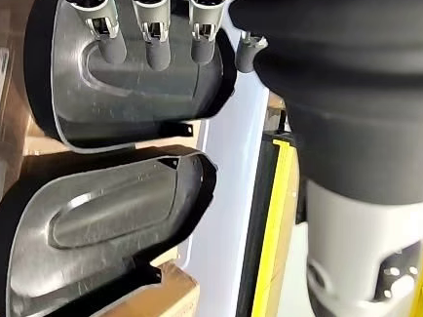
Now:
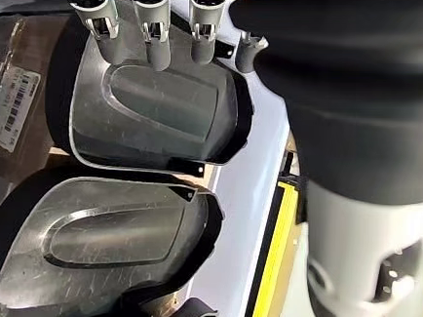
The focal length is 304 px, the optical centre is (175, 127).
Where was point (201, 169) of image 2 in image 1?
[190, 129]
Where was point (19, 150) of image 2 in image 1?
[0, 128]
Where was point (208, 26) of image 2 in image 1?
on the gripper
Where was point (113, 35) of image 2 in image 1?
on the gripper
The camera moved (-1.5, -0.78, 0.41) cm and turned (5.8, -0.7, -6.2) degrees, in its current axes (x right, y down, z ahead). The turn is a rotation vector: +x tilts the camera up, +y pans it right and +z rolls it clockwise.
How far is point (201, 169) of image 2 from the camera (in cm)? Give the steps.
In image 1: (190, 129)
Lens distortion: small
With the camera's turn undone = (190, 129) rotated by (-5.8, 0.7, 6.2) degrees = (192, 162)
Shift in x = 192 - 201 = -9 px, too small to triangulate
Depth by eye ≈ 34.2 cm
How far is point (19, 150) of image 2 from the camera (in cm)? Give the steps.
In image 1: (0, 128)
Lens distortion: small
With the camera's turn undone = (0, 128) rotated by (-5.8, 0.7, 6.2) degrees = (4, 140)
Shift in x = 4 - 19 = -15 px
Pixels from centre = 4 - 175 = -171 px
Depth = (focal length * move right - pixels from centre * move ahead) / shift = (304 * (-1.5) - (-171) * 0.41) / (-15) = (-456 - (-70.11)) / (-15) = -385.89 / (-15) = 25.7 cm
